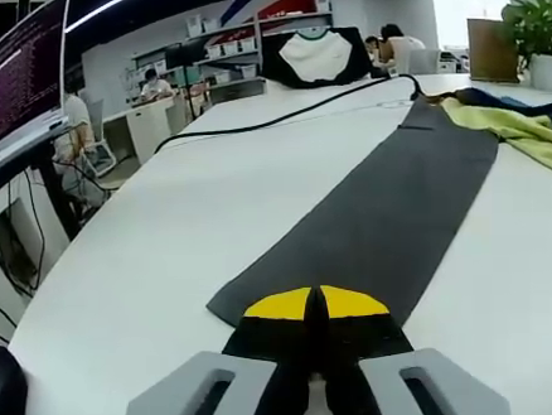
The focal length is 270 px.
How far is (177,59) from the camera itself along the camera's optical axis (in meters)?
3.12

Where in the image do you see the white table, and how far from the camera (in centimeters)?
(160,237), 20.3 centimeters

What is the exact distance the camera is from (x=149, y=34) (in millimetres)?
4315

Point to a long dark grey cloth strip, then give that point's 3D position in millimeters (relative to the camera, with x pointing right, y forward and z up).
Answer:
(392, 212), at (78, 168, -5)

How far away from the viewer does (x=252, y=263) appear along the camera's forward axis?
6.27 inches

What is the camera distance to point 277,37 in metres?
0.99

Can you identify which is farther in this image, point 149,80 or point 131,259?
point 149,80

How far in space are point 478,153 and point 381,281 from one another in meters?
0.19

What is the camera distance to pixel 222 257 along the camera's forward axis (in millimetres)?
169

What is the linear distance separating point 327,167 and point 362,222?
0.10 metres

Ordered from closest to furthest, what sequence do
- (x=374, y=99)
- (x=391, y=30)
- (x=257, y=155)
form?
(x=257, y=155) < (x=374, y=99) < (x=391, y=30)

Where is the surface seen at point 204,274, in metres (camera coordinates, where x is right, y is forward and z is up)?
(-0.045, 0.158, -0.042)

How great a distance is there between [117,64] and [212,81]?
2.50m

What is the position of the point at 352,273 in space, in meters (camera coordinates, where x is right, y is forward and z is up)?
(0.039, 0.133, -0.035)

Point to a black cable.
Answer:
(285,116)

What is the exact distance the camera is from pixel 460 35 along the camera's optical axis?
2.42 metres

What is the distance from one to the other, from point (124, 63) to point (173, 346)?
21.182 feet

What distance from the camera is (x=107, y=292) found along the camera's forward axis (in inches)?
6.03

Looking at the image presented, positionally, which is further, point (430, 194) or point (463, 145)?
point (463, 145)

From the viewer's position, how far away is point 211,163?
33.9cm

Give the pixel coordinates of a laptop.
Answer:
(23,73)
